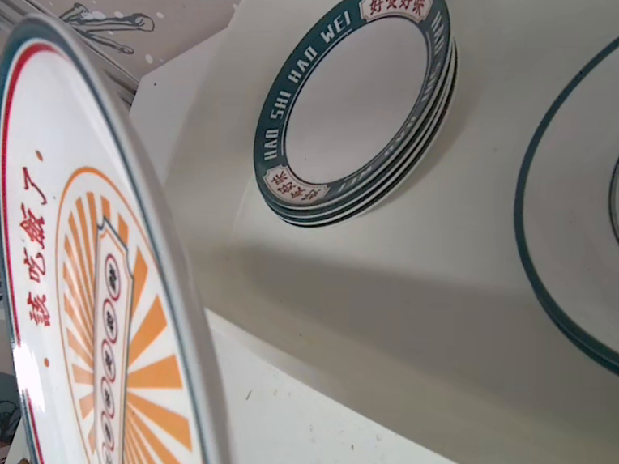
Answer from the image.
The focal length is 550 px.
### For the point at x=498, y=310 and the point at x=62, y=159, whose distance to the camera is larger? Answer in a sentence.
Of the two, the point at x=498, y=310 and the point at x=62, y=159, the farther is the point at x=498, y=310.

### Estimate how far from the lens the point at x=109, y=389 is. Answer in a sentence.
The estimated depth of the point at x=109, y=389 from the camera is 14.6 cm.

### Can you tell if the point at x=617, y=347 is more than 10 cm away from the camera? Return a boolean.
true

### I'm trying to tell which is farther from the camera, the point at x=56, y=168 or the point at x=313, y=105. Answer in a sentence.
Out of the point at x=56, y=168 and the point at x=313, y=105, the one further from the camera is the point at x=313, y=105.

